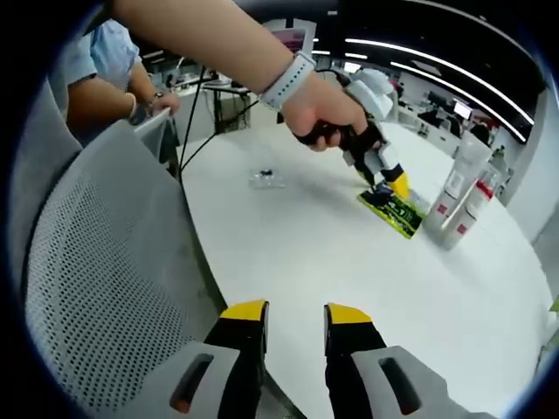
Input: At what distance from the camera does the surface at (x=196, y=119) appear in mm? Answer in JSON.
Output: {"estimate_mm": 1369}
Input: quick q: the surface at (x=379, y=319) farther from cam than the surface at (x=395, y=269)? Answer in JSON.
Output: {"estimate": false}
Input: Depth of the surface at (x=450, y=231) from the viewer in mm? Answer in JSON.
Output: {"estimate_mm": 223}
Input: How long would a straight line from the surface at (x=196, y=119) to the surface at (x=181, y=173) be in mm? Answer in JSON.
Output: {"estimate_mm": 1503}
Input: Is it the surface at (x=181, y=173) or the surface at (x=449, y=243) that's closer to the camera? Answer in JSON.
Output: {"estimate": "surface at (x=449, y=243)"}
